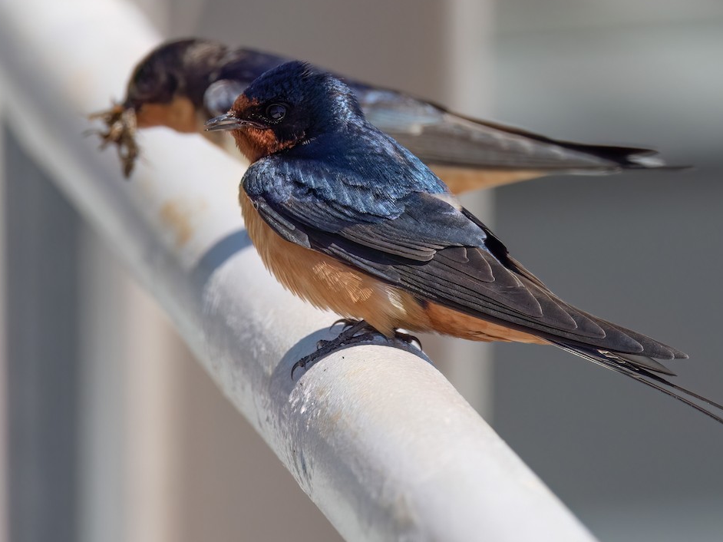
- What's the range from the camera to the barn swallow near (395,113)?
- approx. 0.488 m
